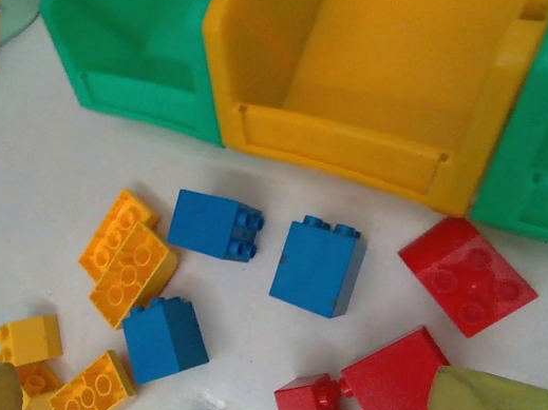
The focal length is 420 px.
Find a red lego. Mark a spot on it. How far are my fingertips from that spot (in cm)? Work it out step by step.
Where the fingertips would meet: pixel (225, 385), depth ~ 9.4 cm
Red lego: pixel (465, 273), depth ~ 17.3 cm
Ahead = object depth - fingertip depth = 17.3 - 9.4 = 7.9 cm
Right of the fingertips ~ 10.2 cm
Down from the fingertips ~ -1.8 cm
Total distance = sqrt(ahead**2 + right**2 + down**2) = sqrt(7.9**2 + 10.2**2 + (-1.8)**2) = 13.0 cm
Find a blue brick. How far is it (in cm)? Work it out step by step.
Location: (321, 258)
Edge pixels: (305, 309), (331, 229)
Apparent size = sqrt((331 - 305)**2 + (309 - 229)**2) = 84 px
Physical size ~ 3.8 cm
Depth = focal length * physical size / apparent size = 420 * 3.8 / 84 = 19.0 cm
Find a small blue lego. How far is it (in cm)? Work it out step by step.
Location: (213, 226)
Edge pixels: (173, 215), (255, 236)
Apparent size = sqrt((255 - 173)**2 + (236 - 215)**2) = 85 px
Physical size ~ 4.8 cm
Depth = focal length * physical size / apparent size = 420 * 4.8 / 85 = 23.7 cm
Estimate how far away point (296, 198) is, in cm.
23.3
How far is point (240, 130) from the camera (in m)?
0.21
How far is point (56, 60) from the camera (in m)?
0.35
